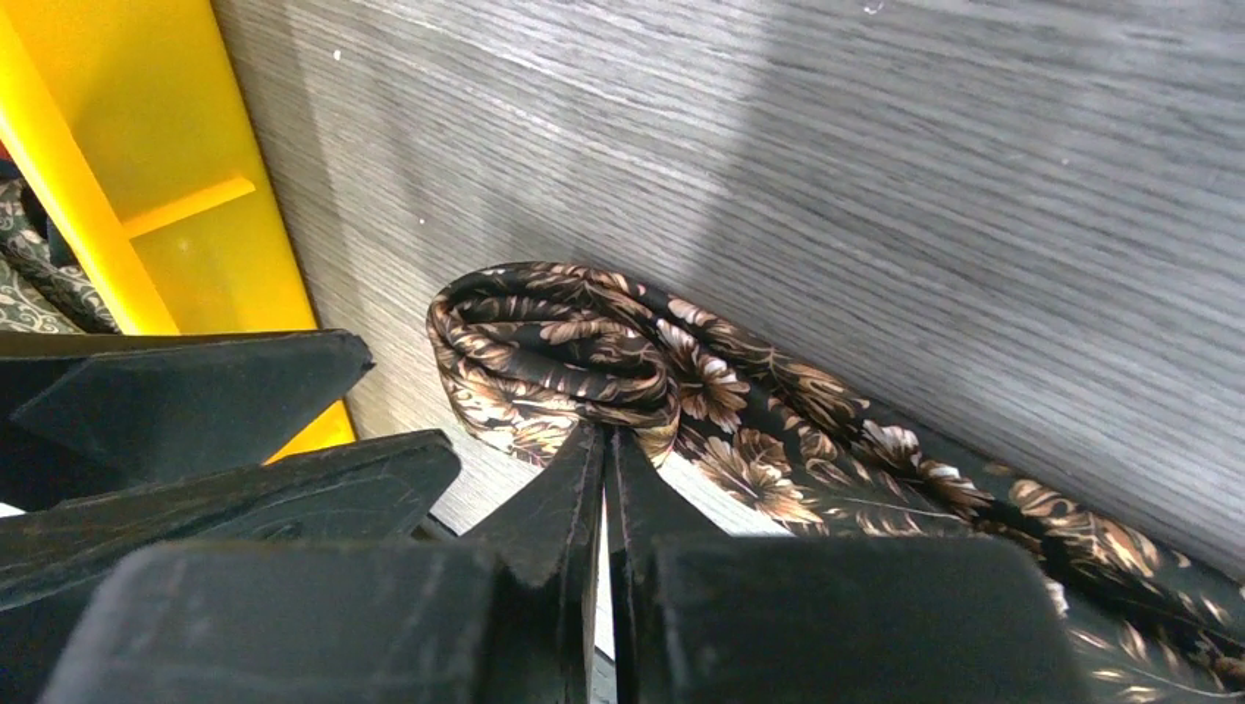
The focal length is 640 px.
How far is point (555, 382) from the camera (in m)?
0.13
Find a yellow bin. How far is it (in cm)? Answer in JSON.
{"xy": [126, 138], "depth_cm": 17.1}
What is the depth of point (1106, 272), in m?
0.08
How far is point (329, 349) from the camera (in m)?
0.17
